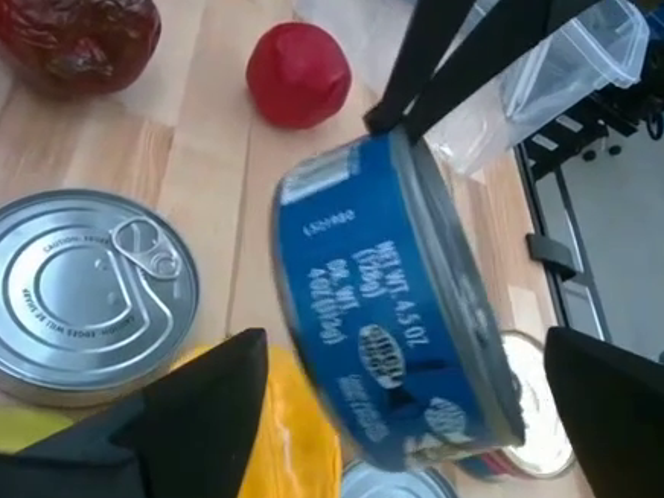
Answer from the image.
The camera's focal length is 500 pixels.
Operator: Give me the range from the camera to the lifted can located at [389, 314].
Robot: 8.8 centimeters
Operator: Calculate the gripper-frame translation, excluding approach, that aligns the gripper with the lifted can located at [389, 314].
Robot: left: 0.6 centimeters, up: 1.7 centimeters
